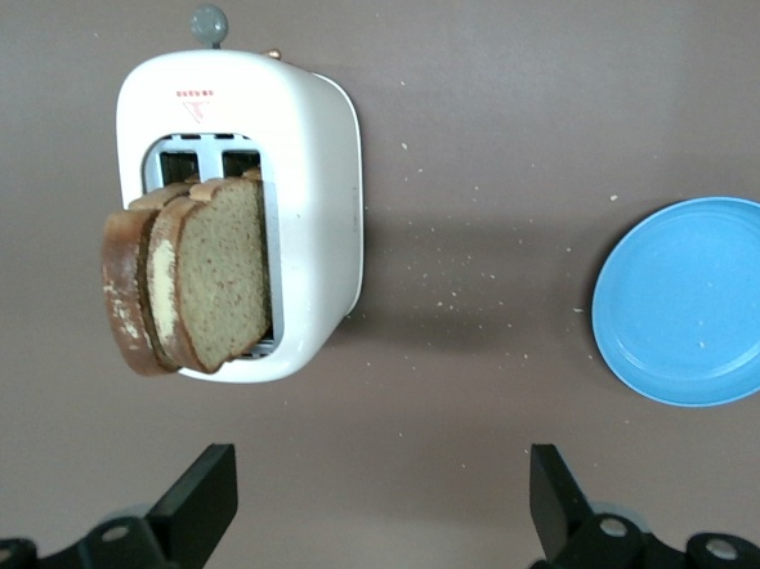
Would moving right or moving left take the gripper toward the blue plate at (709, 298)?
right

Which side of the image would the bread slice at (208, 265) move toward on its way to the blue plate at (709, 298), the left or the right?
right

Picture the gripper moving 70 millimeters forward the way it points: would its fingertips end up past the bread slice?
No.

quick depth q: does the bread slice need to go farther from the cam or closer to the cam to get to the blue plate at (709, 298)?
farther

